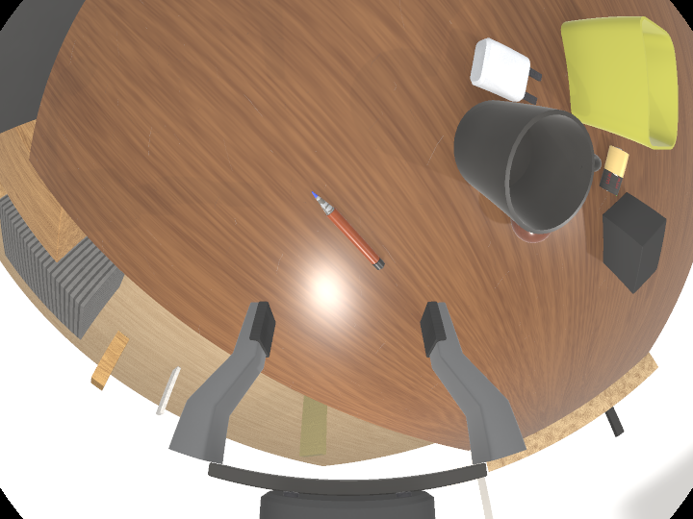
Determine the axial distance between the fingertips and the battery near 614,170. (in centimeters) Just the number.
10.0
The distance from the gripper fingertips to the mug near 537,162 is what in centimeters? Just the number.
19.8
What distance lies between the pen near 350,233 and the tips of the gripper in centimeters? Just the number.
9.3
